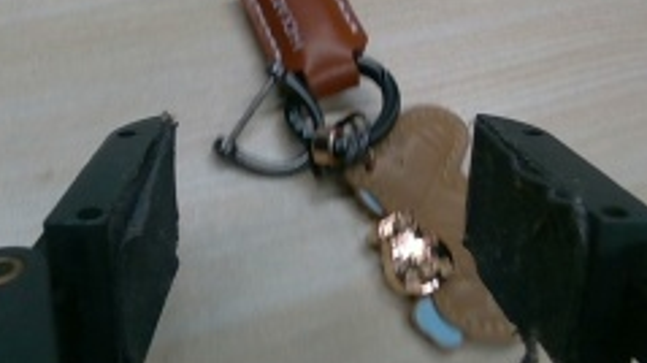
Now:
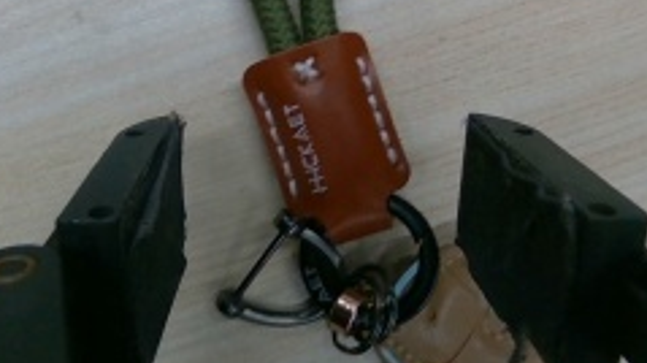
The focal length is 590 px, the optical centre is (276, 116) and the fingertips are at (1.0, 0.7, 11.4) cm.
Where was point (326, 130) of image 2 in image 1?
[302, 7]
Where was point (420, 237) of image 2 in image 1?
[384, 84]
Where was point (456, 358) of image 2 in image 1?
[425, 199]
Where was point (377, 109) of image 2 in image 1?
out of view
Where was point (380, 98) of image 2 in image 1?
out of view
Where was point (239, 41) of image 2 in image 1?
out of view
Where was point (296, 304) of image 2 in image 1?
[284, 159]
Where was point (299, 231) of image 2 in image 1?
[283, 75]
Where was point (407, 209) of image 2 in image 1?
[372, 64]
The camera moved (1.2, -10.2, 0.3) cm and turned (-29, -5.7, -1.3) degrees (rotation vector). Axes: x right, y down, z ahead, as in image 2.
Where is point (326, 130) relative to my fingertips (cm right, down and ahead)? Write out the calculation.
Match in image 1: (302, 7)
Lens distortion: small
Without the rotation = (302, 7) rotated by (29, 5.7, 1.3) degrees = (385, -372)
Shift in y = -372 − 130 = -502 px
Pixels from centre = -372 − 116 = -488 px
Depth = (focal length × move down − pixels from centre × move ahead) / shift = (590 × (-10.2) − (-488) × 0.3) / (-502) = (-6018 − (-146.4)) / (-502) = -5871.6 / (-502) = 11.7 cm
Right of the camera = (x − centre x) × depth / focal length = (326 − 276) × 11.7 / 590 = 1.0 cm
Down from the camera = (y − centre y) × depth / focal length = (130 − 116) × 11.7 / 590 = 0.3 cm
From the fingertips = (right, down, depth) − fingertips = (1.0, 0.3, 11.7) − (1.0, 0.7, 11.4) = (0.0, -0.4, 0.3) cm
If I closed now, would that point be between the fingertips? yes
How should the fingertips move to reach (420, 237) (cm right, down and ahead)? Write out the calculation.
Match in image 1: (384, 84)
Lens distortion: small
Without the rotation = (384, 84) rotated by (29, 5.7, 1.3) degrees = (478, -256)
Shift in y = -256 − 237 = -493 px
Pixels from centre = -256 − 116 = -372 px
Depth = (focal length × move down − pixels from centre × move ahead) / shift = (590 × (-10.2) − (-372) × 0.3) / (-493) = (-6018 − (-111.6)) / (-493) = -5906.4 / (-493) = 12.0 cm
Right of the camera = (x − centre x) × depth / focal length = (420 − 276) × 12.0 / 590 = 2.9 cm
Down from the camera = (y − centre y) × depth / focal length = (237 − 116) × 12.0 / 590 = 2.5 cm
From the fingertips = (right, down, depth) − fingertips = (2.9, 2.5, 12.0) − (1.0, 0.7, 11.4) = (1.9, 1.8, 0.6) cm
If I closed now, would that point be between the fingertips? no
